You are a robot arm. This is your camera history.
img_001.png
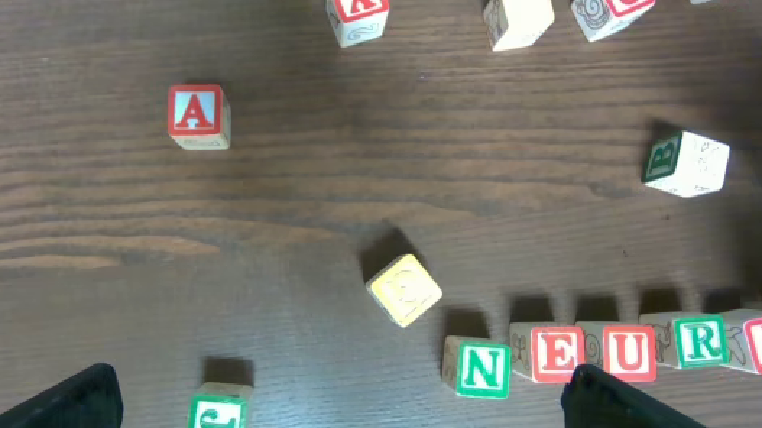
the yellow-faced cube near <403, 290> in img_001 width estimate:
3.2 cm
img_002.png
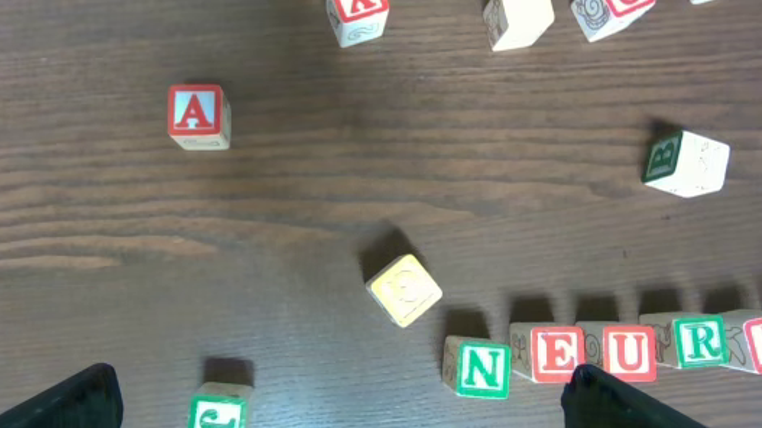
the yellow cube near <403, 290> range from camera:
26.0 cm
